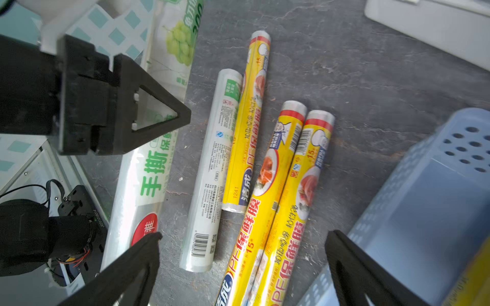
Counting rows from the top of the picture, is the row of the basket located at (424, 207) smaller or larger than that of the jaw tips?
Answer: smaller
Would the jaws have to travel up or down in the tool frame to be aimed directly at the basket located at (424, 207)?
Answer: down
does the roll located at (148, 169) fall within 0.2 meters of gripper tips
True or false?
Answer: true
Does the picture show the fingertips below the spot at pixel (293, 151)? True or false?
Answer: true
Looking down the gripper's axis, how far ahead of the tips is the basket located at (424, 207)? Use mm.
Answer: 104
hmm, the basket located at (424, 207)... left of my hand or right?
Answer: right
